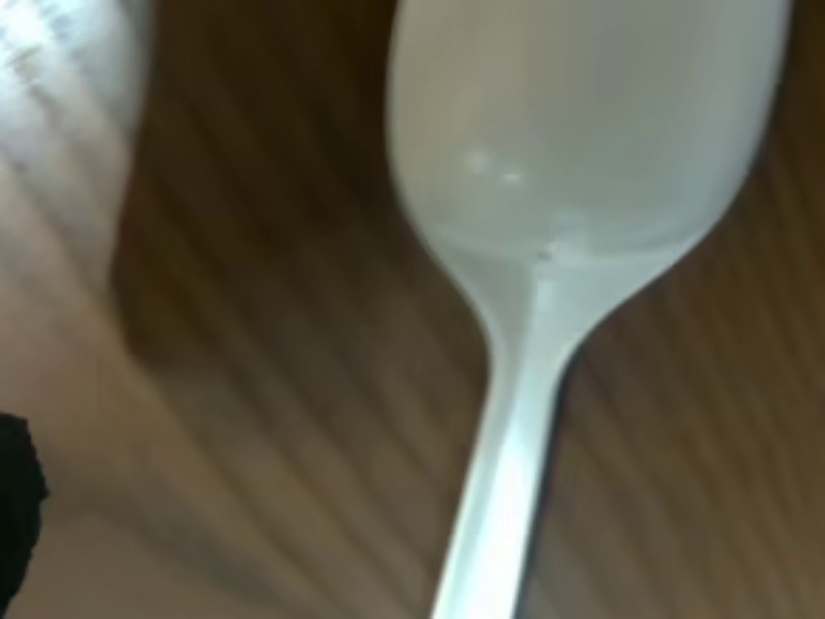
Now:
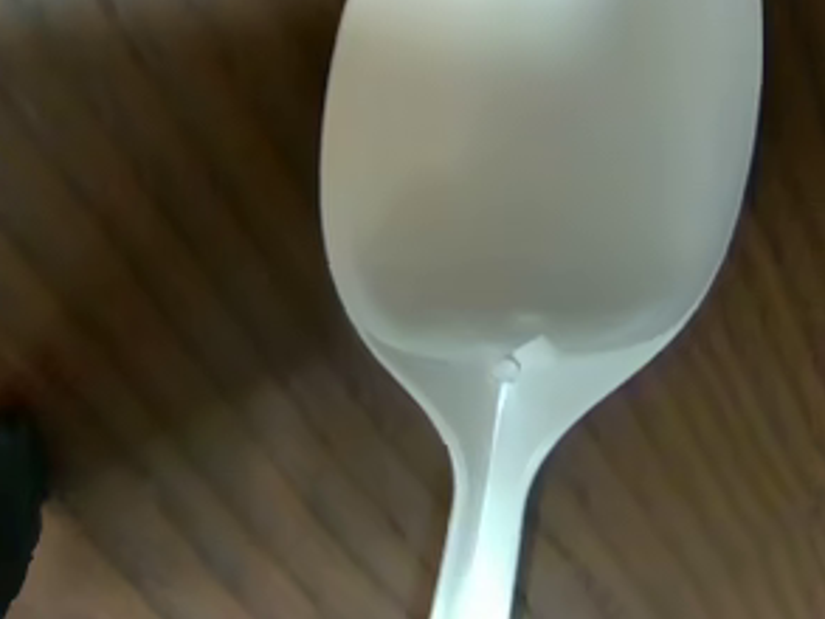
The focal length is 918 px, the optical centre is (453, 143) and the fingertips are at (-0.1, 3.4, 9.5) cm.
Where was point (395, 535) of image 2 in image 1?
[436, 422]
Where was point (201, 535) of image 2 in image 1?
[263, 403]
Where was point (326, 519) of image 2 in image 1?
[374, 397]
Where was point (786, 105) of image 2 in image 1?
[810, 41]
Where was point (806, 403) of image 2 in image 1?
[815, 322]
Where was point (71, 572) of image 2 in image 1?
[151, 432]
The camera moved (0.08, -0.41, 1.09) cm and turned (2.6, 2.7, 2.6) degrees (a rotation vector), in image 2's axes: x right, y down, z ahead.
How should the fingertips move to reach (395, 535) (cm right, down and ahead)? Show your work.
Match in image 1: (436, 422)
Lens distortion: small
Without the rotation = (436, 422) rotated by (-2.6, -2.7, -2.6) degrees = (406, 470)
Parallax in y = 470 − 535 = -65 px
Pixels from centre = 470 − 143 = 327 px
Depth = (focal length × move down − pixels from centre × move ahead) / parallax = (918 × (-0.41) − 327 × 1.09) / (-65) = (-376.38 − 356.43) / (-65) = -732.81 / (-65) = 11.3 cm
Right of the camera = (x − centre x) × depth / focal length = (395 − 453) × 11.3 / 918 = -0.7 cm
Down from the camera = (y − centre y) × depth / focal length = (535 − 143) × 11.3 / 918 = 4.8 cm
From the fingertips = (right, down, depth) − fingertips = (-0.7, 4.8, 11.3) − (-0.1, 3.4, 9.5) = (-0.6, 1.4, 1.8) cm
Is that point where the fingertips would close? no
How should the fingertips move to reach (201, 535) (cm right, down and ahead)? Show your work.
Match in image 1: (263, 403)
Lens distortion: small
Without the rotation = (263, 403) rotated by (-2.6, -2.7, -2.6) degrees = (228, 461)
Parallax in y = 461 − 535 = -74 px
Pixels from centre = 461 − 143 = 318 px
Depth = (focal length × move down − pixels from centre × move ahead) / parallax = (918 × (-0.41) − 318 × 1.09) / (-74) = (-376.38 − 346.62) / (-74) = -723 / (-74) = 9.8 cm
Right of the camera = (x − centre x) × depth / focal length = (201 − 453) × 9.8 / 918 = -2.7 cm
Down from the camera = (y − centre y) × depth / focal length = (535 − 143) × 9.8 / 918 = 4.2 cm
From the fingertips = (right, down, depth) − fingertips = (-2.7, 4.2, 9.8) − (-0.1, 3.4, 9.5) = (-2.6, 0.8, 0.3) cm
Is that point where the fingertips would close? maybe
